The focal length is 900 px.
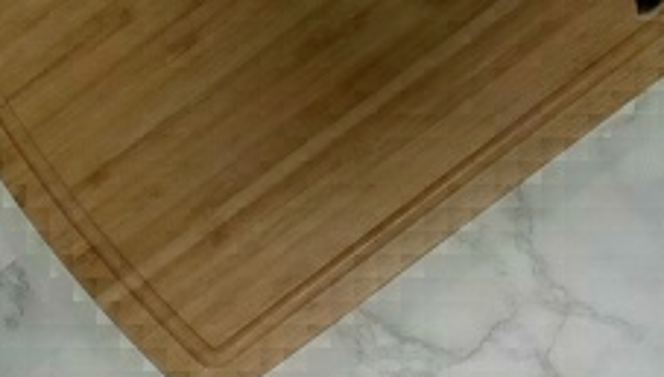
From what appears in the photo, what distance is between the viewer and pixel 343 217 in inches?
17.04

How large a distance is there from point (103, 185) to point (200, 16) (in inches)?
3.79

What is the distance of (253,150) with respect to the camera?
43.9cm

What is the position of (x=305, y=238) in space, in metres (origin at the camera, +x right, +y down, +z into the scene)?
(-0.013, 0.024, 0.434)

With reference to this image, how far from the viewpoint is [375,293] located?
0.443 meters

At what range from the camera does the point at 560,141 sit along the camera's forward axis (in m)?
0.429

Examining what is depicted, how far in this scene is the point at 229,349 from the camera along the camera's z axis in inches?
17.05

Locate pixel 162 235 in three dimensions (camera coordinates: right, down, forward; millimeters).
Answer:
(-82, 23, 440)

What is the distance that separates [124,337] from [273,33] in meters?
0.168

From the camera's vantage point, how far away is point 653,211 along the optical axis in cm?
43.2

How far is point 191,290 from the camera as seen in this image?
436 mm

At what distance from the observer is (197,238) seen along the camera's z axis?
0.438 metres

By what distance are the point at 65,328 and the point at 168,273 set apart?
2.56 inches

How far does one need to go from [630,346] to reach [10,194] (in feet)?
1.033

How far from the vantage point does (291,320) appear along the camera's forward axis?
0.432m

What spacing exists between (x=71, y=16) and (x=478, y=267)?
23.8 cm

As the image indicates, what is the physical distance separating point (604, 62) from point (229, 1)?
0.184 m

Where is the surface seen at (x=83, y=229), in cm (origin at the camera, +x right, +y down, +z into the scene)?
(-12.2, 2.0, 44.4)
